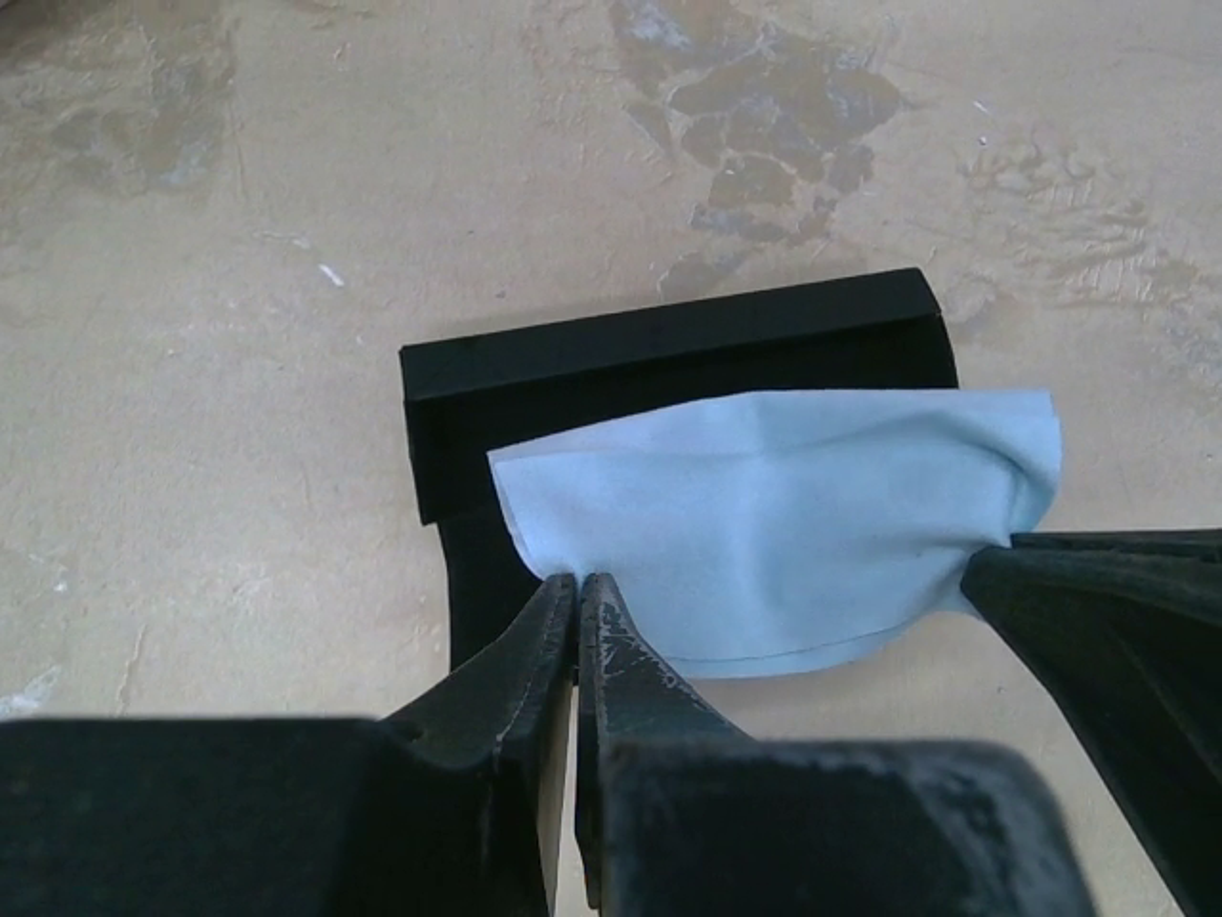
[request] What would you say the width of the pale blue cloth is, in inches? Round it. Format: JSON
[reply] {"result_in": 3}
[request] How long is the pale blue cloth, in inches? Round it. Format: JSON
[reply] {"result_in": 5}
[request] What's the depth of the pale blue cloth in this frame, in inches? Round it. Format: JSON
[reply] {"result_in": 7}
